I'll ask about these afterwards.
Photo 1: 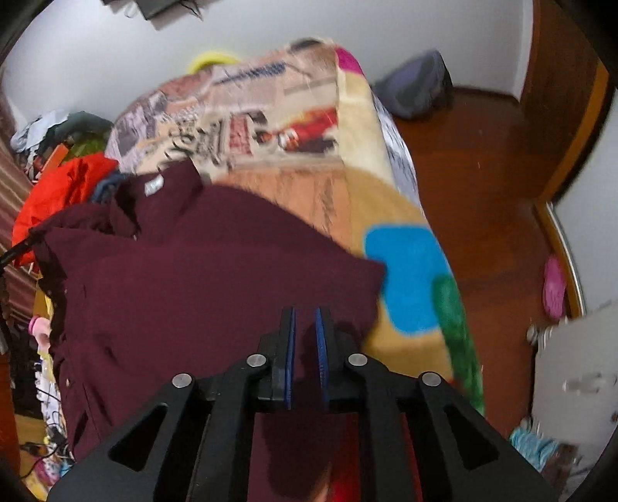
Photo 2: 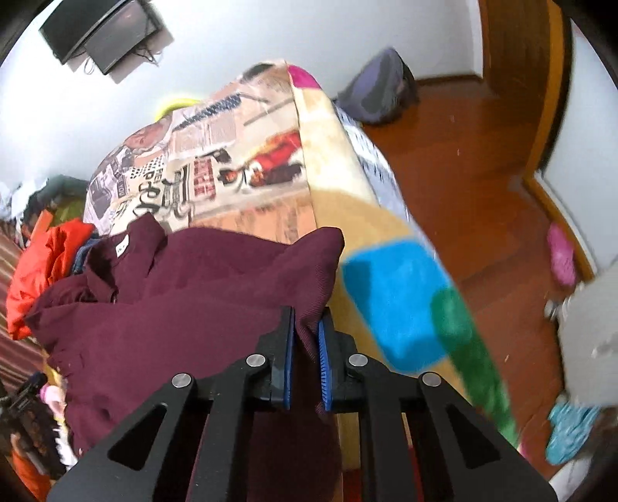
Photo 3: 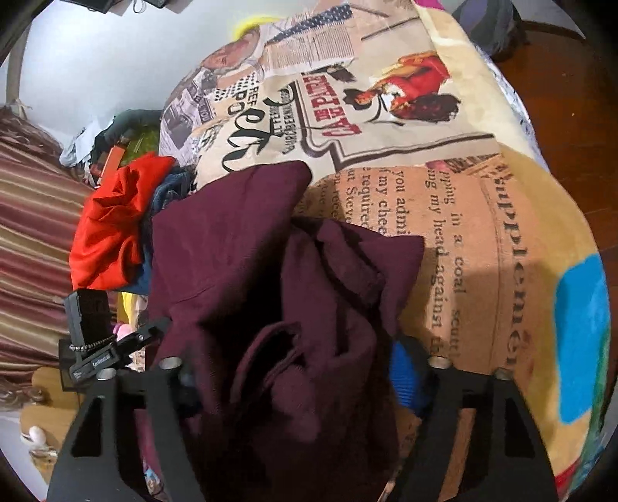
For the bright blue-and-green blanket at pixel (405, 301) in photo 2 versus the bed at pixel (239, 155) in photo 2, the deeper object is the bed.
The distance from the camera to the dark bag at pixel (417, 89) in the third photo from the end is 86.6 centimetres.
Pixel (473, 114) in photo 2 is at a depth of 91.7 centimetres.
